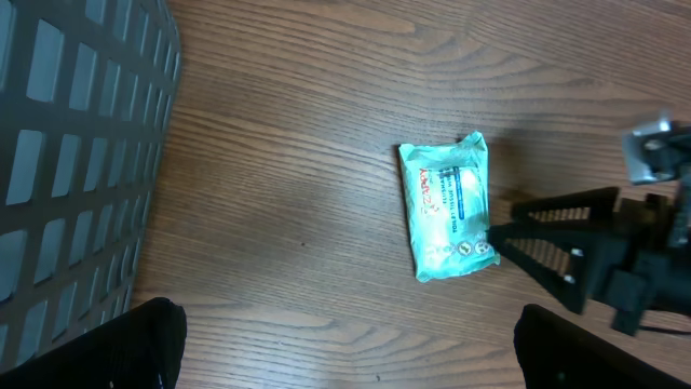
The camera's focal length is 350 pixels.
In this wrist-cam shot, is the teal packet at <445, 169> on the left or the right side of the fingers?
Right.

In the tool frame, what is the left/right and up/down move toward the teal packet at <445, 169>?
Right 8.7 cm and down 4.3 cm.

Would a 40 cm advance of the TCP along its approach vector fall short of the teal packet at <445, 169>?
no

